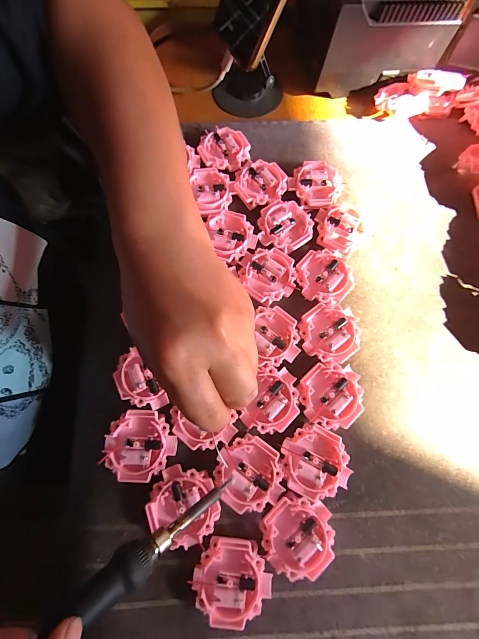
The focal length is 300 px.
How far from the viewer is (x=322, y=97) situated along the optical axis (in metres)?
0.37

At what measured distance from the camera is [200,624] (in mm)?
220

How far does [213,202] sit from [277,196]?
6.5 centimetres

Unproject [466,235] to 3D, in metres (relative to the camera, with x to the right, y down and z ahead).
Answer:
(0.233, -0.086, 0.312)

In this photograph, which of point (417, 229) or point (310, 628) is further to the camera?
point (417, 229)

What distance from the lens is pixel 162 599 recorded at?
0.732 ft

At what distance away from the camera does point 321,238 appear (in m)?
0.30

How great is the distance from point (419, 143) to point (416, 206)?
0.08m

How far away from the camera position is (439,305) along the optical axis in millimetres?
291

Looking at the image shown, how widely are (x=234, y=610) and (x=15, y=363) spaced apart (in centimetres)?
26.3

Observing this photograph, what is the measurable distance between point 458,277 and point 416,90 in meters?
0.22

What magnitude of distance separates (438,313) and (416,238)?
3.22 inches

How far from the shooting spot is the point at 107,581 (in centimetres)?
15.9

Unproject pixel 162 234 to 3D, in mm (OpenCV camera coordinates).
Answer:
(-47, -52, 185)

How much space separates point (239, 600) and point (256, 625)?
31 mm

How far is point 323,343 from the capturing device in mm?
264

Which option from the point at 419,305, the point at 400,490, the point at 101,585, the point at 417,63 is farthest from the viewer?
the point at 417,63

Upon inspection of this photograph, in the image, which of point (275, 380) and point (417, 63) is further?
point (417, 63)

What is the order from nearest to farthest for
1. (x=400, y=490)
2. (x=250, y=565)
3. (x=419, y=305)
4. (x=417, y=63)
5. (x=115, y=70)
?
(x=115, y=70)
(x=250, y=565)
(x=400, y=490)
(x=419, y=305)
(x=417, y=63)

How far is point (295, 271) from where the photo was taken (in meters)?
0.28

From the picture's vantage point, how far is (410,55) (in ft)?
1.10

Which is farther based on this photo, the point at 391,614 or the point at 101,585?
the point at 391,614

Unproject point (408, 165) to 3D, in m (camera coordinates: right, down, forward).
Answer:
(0.186, -0.170, 0.335)
